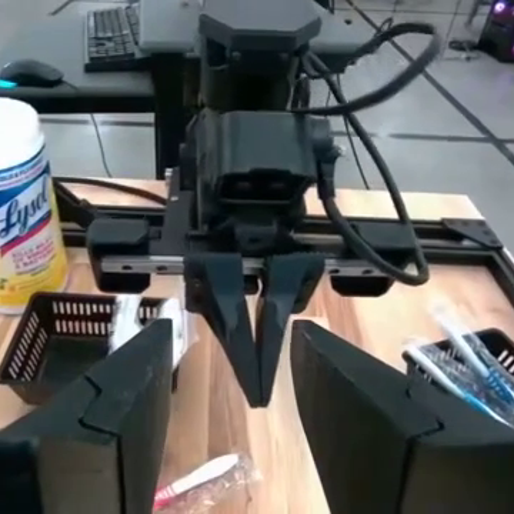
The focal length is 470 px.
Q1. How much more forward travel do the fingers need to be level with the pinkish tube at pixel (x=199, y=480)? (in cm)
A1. About 19.3 centimeters

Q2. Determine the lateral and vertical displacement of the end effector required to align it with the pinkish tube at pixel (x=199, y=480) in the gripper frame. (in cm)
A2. Left 0.3 centimeters and down 24.5 centimeters

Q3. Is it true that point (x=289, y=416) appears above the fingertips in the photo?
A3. No

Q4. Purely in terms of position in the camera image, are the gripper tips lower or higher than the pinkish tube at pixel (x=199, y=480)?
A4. Higher

